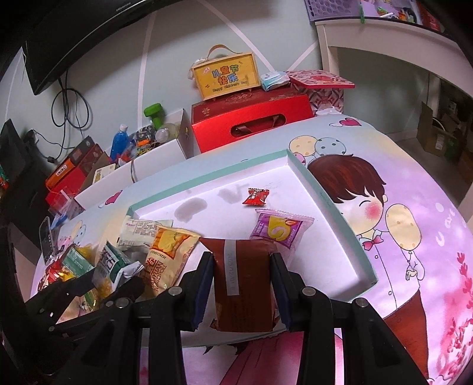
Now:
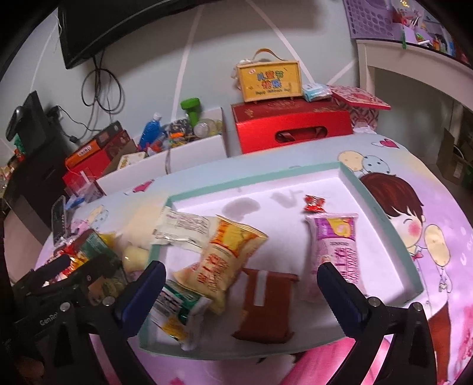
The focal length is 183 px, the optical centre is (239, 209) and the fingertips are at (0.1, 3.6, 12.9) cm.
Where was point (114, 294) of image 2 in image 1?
[93, 300]
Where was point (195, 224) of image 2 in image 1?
[149, 229]
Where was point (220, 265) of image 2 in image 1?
[158, 266]
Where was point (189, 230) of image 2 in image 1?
[144, 235]
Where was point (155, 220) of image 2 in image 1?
[120, 229]
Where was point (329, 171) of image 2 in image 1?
[276, 160]
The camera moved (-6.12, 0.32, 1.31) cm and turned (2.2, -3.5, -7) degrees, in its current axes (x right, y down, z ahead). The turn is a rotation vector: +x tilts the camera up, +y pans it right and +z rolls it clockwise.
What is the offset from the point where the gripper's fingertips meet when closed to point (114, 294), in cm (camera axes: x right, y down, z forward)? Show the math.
Match in image 1: (93, 300)
Lens distortion: too large to triangulate
Depth ≈ 18.1 cm
Right of the camera ≈ -16.7 cm
Down from the camera ≈ 11.4 cm
From the fingertips = (right, down, depth) - fingertips = (-16.7, 11.4, 18.1) - (0.1, 3.6, 12.9) = (-16.8, 7.8, 5.2) cm
Would closing now pinch that exact spot? no
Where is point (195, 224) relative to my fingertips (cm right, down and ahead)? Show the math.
Match in image 1: (149, 229)
Lens distortion: too large to triangulate
Depth ≈ 23.6 cm
Right of the camera = (x - centre x) * depth / focal length = (195 - 239) * 23.6 / 183 = -5.7 cm
Down from the camera = (y - centre y) * depth / focal length = (224 - 209) * 23.6 / 183 = 1.9 cm
From the fingertips = (right, down, depth) - fingertips = (-5.7, 1.9, 23.6) - (0.1, 3.6, 12.9) = (-5.8, -1.7, 10.7) cm
Would closing now pinch that exact spot? no
